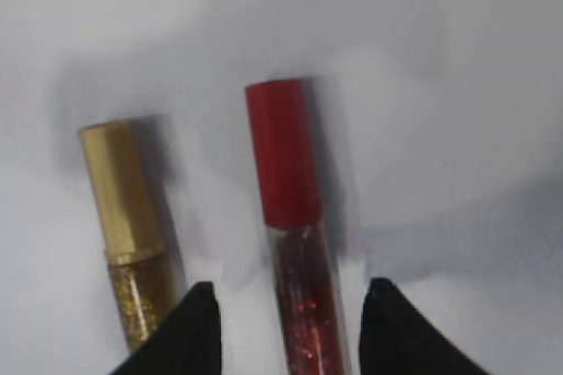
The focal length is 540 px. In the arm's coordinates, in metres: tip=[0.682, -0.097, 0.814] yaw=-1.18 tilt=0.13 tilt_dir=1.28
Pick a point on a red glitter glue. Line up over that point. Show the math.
Red glitter glue: pixel (311, 324)
Spot straight below the gripper: (288, 288)
Gap right in the picture ~ 0.006 m
Gap up in the picture ~ -0.008 m
Picture right, in the arm's axes = (cos(yaw), sin(yaw)) = (cos(-1.18), sin(-1.18)) = (0.381, -0.925)
Picture up, in the arm's axes = (-sin(yaw), cos(yaw)) = (0.925, 0.381)
Move = gap right * picture right + gap up * picture up = 0.006 * (0.381, -0.925) + (-0.008) * (0.925, 0.381) = (-0.005, -0.009) m
New position = tip + move = (0.682, -0.097) + (-0.005, -0.009) = (0.677, -0.106) m
Distance to move = sqrt((-0.005)**2 + (-0.009)**2) = 0.010 m
Already lined up (within 0.02 m)? 0.010 < 0.02, so yes
